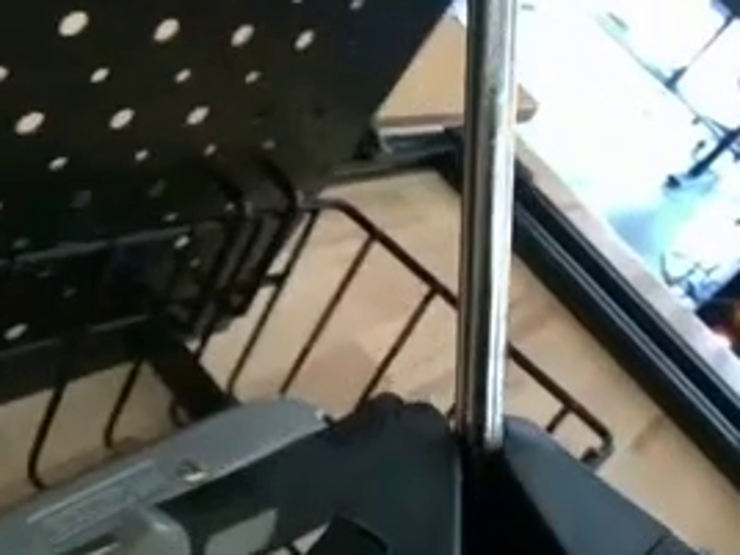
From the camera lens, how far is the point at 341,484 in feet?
0.970

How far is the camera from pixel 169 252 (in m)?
0.256

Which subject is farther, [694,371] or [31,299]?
[694,371]

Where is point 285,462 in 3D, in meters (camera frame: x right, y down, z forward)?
(-0.027, 0.059, 0.282)

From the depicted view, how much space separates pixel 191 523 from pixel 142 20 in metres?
0.135

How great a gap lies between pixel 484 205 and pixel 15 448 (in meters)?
0.222

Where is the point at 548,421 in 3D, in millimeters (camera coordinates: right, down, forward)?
(99, 80, 496)

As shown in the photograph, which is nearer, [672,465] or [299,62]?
[299,62]

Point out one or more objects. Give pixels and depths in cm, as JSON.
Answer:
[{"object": "slim silver wrench", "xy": [479, 131], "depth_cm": 9.7}]

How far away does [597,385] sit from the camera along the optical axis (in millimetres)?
560

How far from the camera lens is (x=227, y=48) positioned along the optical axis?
0.222 meters

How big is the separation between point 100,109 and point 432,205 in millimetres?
415

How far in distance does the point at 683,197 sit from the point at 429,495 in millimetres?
3750

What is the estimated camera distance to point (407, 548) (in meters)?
0.069

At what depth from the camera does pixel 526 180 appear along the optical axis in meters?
0.687

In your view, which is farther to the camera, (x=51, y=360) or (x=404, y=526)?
(x=51, y=360)

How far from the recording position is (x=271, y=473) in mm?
276

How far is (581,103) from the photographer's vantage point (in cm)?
373.8
